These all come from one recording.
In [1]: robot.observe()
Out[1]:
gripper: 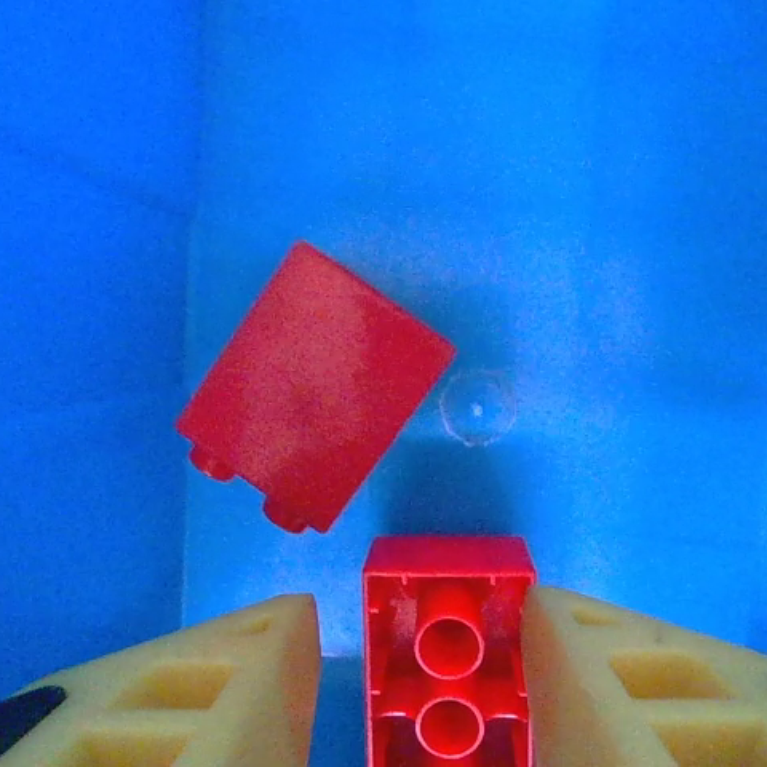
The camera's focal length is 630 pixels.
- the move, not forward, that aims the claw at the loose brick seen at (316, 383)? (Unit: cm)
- 1.8 centimetres to the left, 2.6 centimetres up
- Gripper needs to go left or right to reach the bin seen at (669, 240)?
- Right
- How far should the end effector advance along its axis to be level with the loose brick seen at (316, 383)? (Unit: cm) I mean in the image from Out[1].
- ~2.8 centimetres
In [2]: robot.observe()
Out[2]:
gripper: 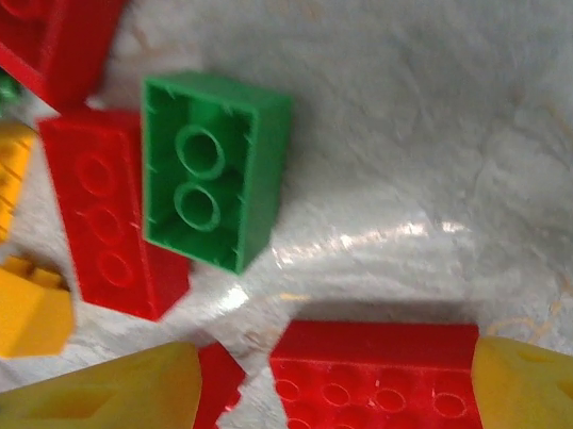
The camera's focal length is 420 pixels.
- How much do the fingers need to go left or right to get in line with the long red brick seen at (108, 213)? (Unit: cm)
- 6.9 centimetres to the left
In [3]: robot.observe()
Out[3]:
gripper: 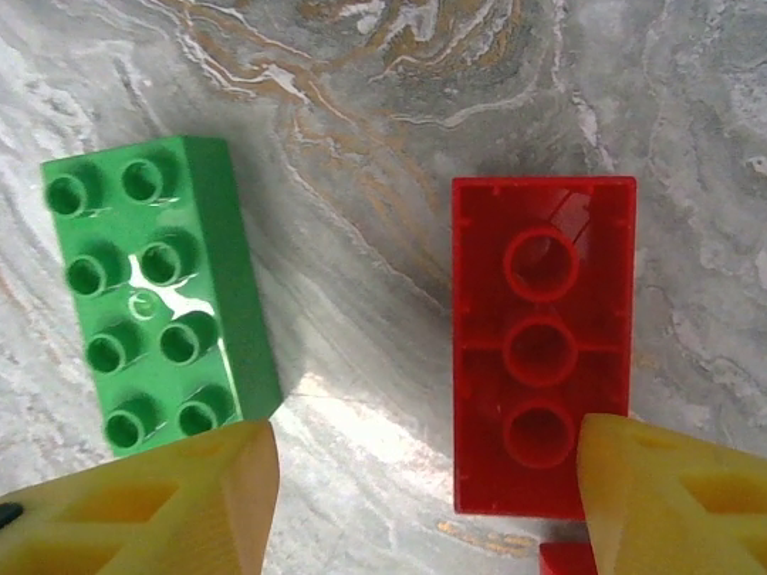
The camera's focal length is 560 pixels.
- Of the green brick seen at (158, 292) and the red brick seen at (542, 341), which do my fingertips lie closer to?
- The red brick
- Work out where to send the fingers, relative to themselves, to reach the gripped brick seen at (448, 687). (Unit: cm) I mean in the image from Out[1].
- 0.5 centimetres to the right, 2.0 centimetres down, 0.4 centimetres forward
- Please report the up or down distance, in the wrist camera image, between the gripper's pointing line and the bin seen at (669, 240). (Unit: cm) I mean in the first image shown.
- 4.4 centimetres up
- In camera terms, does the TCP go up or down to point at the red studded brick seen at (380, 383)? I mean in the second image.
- Down
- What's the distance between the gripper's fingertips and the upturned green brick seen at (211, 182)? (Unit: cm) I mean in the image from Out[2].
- ~5.6 centimetres
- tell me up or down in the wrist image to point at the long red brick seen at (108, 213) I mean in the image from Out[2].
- Up
